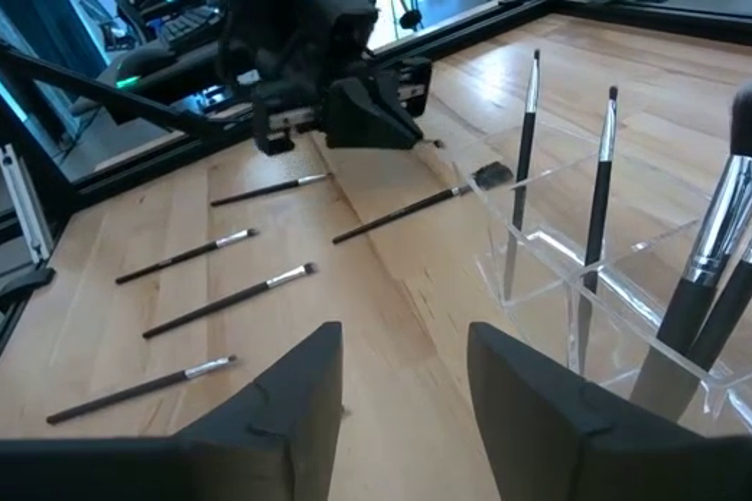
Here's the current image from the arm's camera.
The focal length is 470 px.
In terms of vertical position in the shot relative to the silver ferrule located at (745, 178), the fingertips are further down.
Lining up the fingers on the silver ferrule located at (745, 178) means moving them 12.1 centimeters to the right and 2.7 centimeters up.
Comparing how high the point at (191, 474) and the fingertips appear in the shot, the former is lower.
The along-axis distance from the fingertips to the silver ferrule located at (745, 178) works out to 6.5 centimeters.
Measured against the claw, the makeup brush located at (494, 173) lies right.
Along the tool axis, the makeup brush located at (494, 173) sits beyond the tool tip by 28.9 centimeters.
